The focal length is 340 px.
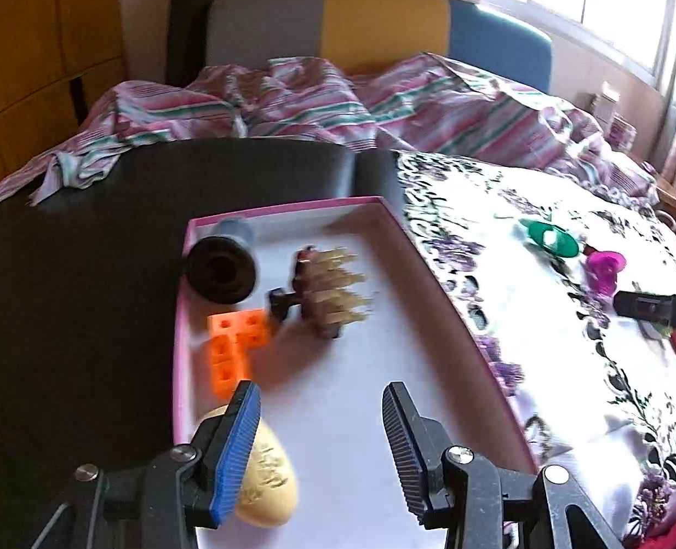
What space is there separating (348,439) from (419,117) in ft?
2.301

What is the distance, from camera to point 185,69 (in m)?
0.925

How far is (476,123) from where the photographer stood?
2.112 feet

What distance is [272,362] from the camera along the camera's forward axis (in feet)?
0.731

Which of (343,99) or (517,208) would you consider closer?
(517,208)

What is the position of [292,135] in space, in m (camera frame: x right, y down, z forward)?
(-0.082, -0.263, 0.592)

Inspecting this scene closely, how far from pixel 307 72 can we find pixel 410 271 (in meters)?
0.717

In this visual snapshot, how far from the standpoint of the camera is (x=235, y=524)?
141 mm

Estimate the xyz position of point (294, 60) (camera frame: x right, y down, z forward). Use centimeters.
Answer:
(-10.9, -59.5, 79.0)

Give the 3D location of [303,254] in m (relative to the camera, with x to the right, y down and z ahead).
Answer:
(-0.022, -0.013, 0.221)

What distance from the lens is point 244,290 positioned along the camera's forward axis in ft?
0.823

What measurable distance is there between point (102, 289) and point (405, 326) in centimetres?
28.1

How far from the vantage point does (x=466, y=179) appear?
46.6 cm

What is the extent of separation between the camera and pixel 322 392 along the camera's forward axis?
209mm

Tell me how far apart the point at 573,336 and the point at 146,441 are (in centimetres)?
36.9

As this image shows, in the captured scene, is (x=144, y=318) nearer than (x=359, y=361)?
No

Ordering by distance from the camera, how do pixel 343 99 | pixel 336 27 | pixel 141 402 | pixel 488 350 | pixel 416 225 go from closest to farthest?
1. pixel 141 402
2. pixel 488 350
3. pixel 416 225
4. pixel 343 99
5. pixel 336 27

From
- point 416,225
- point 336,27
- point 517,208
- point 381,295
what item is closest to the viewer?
point 381,295

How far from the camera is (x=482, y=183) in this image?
464mm

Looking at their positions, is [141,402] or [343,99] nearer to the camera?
[141,402]

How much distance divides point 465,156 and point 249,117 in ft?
1.549

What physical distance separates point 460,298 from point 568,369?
120 millimetres

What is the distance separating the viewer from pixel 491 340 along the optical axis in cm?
25.0
